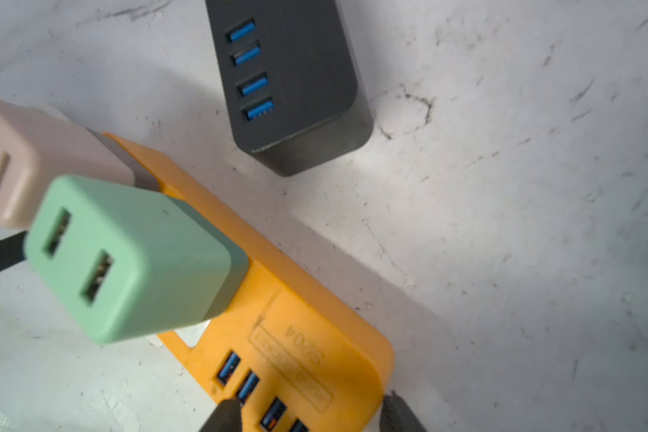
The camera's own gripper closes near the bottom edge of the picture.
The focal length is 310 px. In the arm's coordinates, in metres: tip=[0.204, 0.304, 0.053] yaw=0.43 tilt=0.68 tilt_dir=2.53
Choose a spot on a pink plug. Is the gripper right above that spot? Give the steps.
Pink plug: pixel (28, 155)
Going straight down, the gripper lands at: (310, 404)
Offset right in the picture ≈ -0.064 m
Offset up in the picture ≈ 0.070 m
Picture right, in the arm's axes = (cos(yaw), sin(yaw)) = (cos(0.43), sin(0.43)) = (0.909, 0.417)
Picture up, in the arm's axes = (-sin(yaw), cos(yaw)) = (-0.417, 0.909)
Move = offset right × picture right + offset up × picture up = -0.064 × (0.909, 0.417) + 0.070 × (-0.417, 0.909) = (-0.087, 0.037) m
Target = tip + move = (0.204, 0.304) + (-0.087, 0.037) = (0.117, 0.341) m
Distance to move = √((-0.087)² + 0.037²) = 0.095 m
Lined up (within 0.02 m)? 0.095 ≥ 0.02, so no
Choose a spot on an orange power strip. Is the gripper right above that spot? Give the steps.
Orange power strip: pixel (291, 313)
Going straight down, the gripper lands at: (310, 404)
Offset right in the picture ≈ -0.006 m
Offset up in the picture ≈ 0.027 m
Picture right, in the arm's axes = (cos(yaw), sin(yaw)) = (cos(0.43), sin(0.43)) = (0.909, 0.417)
Picture up, in the arm's axes = (-sin(yaw), cos(yaw)) = (-0.417, 0.909)
Move = offset right × picture right + offset up × picture up = -0.006 × (0.909, 0.417) + 0.027 × (-0.417, 0.909) = (-0.017, 0.022) m
Target = tip + move = (0.204, 0.304) + (-0.017, 0.022) = (0.187, 0.326) m
Distance to move = √((-0.017)² + 0.022²) = 0.028 m
Lined up (within 0.02 m)? 0.028 ≥ 0.02, so no
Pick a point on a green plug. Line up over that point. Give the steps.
Green plug: pixel (138, 255)
Going straight down, the gripper lands at: (310, 404)
Offset right in the picture ≈ -0.023 m
Offset up in the picture ≈ 0.044 m
Picture right, in the arm's axes = (cos(yaw), sin(yaw)) = (cos(0.43), sin(0.43)) = (0.909, 0.417)
Picture up, in the arm's axes = (-sin(yaw), cos(yaw)) = (-0.417, 0.909)
Move = offset right × picture right + offset up × picture up = -0.023 × (0.909, 0.417) + 0.044 × (-0.417, 0.909) = (-0.039, 0.030) m
Target = tip + move = (0.204, 0.304) + (-0.039, 0.030) = (0.165, 0.334) m
Distance to move = √((-0.039)² + 0.030²) = 0.049 m
Lined up already (within 0.02 m)? 0.049 ≥ 0.02, so no
